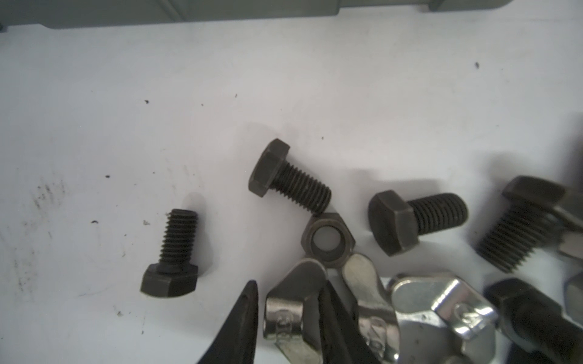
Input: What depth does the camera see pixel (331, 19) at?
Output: about 0.097 m
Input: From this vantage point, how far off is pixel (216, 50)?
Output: about 0.103 m
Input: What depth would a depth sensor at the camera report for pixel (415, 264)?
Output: about 0.092 m
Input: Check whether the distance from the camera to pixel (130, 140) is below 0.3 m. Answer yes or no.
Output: yes
